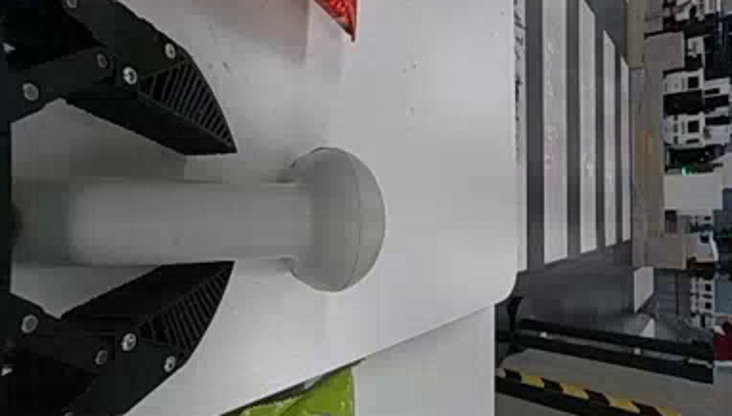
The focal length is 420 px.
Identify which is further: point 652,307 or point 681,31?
point 652,307

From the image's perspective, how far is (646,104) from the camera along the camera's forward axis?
232.47 inches

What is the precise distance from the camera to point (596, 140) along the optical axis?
13.131 ft

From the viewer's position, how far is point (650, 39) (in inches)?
213.41

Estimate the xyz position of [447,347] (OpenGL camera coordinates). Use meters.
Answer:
(0.088, -0.153, -0.455)

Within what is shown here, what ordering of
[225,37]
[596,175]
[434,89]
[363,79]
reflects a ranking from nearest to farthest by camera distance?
1. [225,37]
2. [363,79]
3. [434,89]
4. [596,175]

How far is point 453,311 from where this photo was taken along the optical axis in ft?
1.253

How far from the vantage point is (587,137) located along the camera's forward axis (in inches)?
147.75

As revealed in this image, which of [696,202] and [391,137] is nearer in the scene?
[391,137]

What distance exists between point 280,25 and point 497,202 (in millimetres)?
305

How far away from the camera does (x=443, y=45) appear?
367 mm

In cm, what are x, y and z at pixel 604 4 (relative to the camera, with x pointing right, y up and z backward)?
(247.6, 211.3, -431.3)

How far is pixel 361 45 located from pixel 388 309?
0.621 feet

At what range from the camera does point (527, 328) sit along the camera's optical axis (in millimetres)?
2431

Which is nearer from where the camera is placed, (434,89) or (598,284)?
(434,89)

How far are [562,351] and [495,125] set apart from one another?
1.822 metres

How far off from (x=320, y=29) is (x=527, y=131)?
103.11 inches

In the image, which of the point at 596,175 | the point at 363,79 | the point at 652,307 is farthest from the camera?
the point at 652,307

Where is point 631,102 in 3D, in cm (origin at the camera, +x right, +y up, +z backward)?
(348.8, 138.8, -548.0)

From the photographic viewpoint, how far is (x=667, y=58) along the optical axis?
17.908ft

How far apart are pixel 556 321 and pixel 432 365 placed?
3039 mm

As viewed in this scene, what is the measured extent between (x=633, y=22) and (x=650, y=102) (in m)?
1.289

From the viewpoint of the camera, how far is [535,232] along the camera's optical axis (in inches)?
107.23
